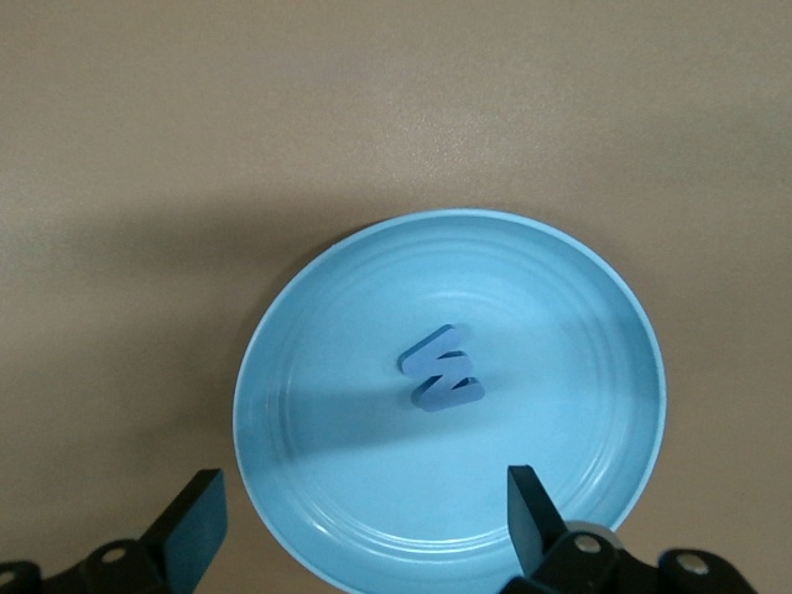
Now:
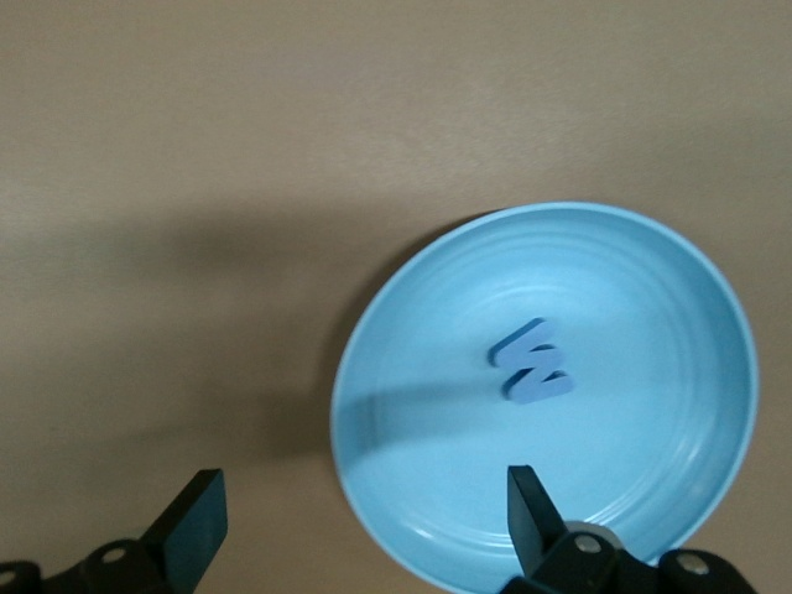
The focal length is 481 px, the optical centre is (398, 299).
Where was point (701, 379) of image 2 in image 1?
[615, 386]
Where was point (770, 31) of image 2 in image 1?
[678, 35]
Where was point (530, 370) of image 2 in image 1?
[439, 377]
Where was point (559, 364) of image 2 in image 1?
[469, 371]
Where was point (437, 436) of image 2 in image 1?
[349, 443]
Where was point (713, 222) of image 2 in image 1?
[627, 227]
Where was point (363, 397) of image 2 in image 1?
[268, 406]
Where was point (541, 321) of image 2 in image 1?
[449, 327]
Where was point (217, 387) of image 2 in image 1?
[123, 395]
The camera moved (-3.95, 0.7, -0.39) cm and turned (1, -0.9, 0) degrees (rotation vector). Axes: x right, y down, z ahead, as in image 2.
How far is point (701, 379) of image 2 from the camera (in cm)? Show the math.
Same point in image 1: (615, 386)
Lens distortion: small
With the camera's turn undone = (615, 386) rotated by (-1, 0.9, 0) degrees = (625, 395)
Disparity in x = 625 - 701 = -76 px
Pixels from centre = 625 - 398 = 227 px
Depth = (focal length · move right - pixels from centre · move ahead) / disparity = (481 · (-3.95) - 227 · (-0.39)) / (-76) = (-1899.95 - (-88.53)) / (-76) = -1811.42 / (-76) = 23.8 cm
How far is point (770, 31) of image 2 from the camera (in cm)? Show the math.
Same point in image 1: (678, 35)
Lens distortion: small
With the camera's turn undone = (678, 35) rotated by (-1, 0.9, 0) degrees = (686, 43)
Disparity in x = 686 - 770 = -84 px
Pixels from centre = 686 - 398 = 288 px
Depth = (focal length · move right - pixels from centre · move ahead) / disparity = (481 · (-3.95) - 288 · (-0.39)) / (-84) = (-1899.95 - (-112.32)) / (-84) = -1787.63 / (-84) = 21.3 cm
